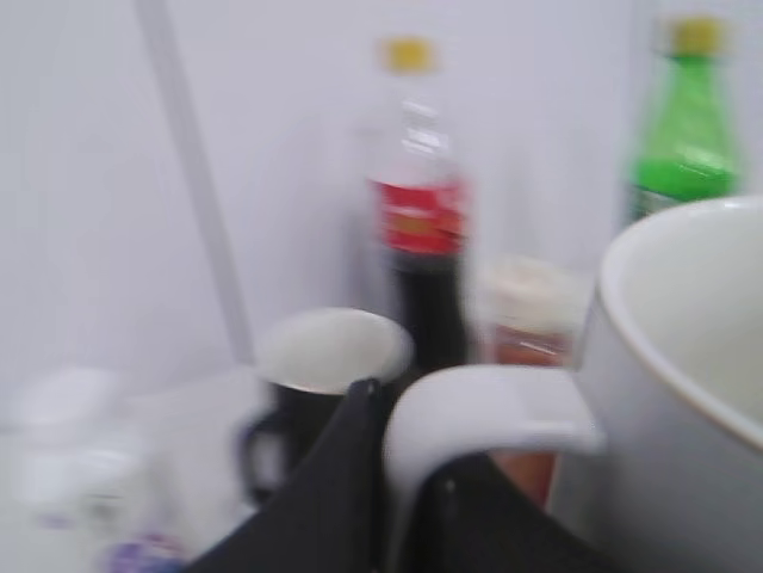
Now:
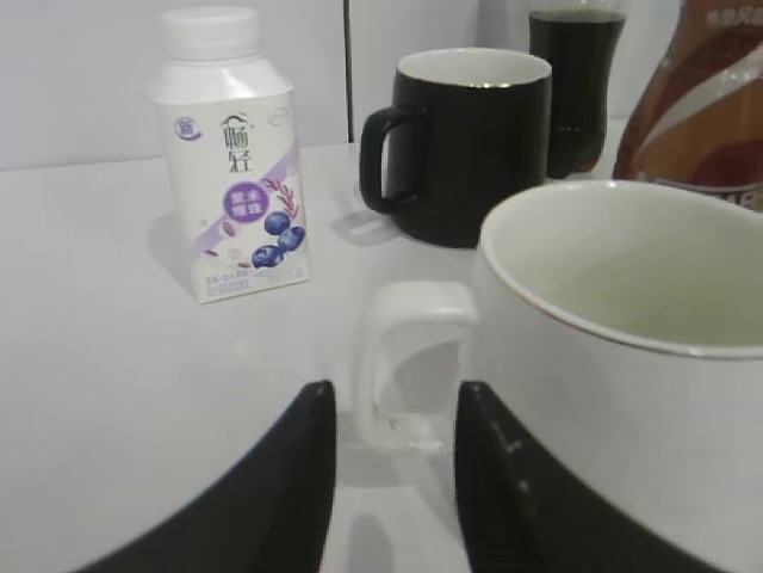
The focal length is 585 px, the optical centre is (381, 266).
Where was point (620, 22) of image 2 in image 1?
[463, 267]
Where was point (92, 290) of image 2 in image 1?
out of view
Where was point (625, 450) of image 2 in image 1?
out of view
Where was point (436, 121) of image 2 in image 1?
[302, 420]
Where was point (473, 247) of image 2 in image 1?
hidden
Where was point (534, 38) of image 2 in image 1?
[394, 281]
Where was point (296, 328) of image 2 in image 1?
out of view
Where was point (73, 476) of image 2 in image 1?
out of view
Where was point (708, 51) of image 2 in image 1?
hidden
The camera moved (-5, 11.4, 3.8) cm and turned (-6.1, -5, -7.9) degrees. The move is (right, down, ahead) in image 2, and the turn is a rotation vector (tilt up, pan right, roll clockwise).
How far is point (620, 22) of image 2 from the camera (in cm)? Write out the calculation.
In image 1: (463, 267)
Lens distortion: small
Without the rotation = (463, 267) rotated by (6.1, 5, 7.9) degrees = (520, 219)
Parallax in y = 219 - 22 = 197 px
Pixels from centre = 219 - 266 = -47 px
Depth = (focal length * move down - pixels from centre * move ahead) / parallax = (585 * 11.4 - (-47) * 3.8) / 197 = (6669 - (-178.6)) / 197 = 6847.6 / 197 = 34.8 cm
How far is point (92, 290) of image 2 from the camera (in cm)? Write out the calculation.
In image 1: out of view, so can't triangulate
Depth ~ 28.0 cm
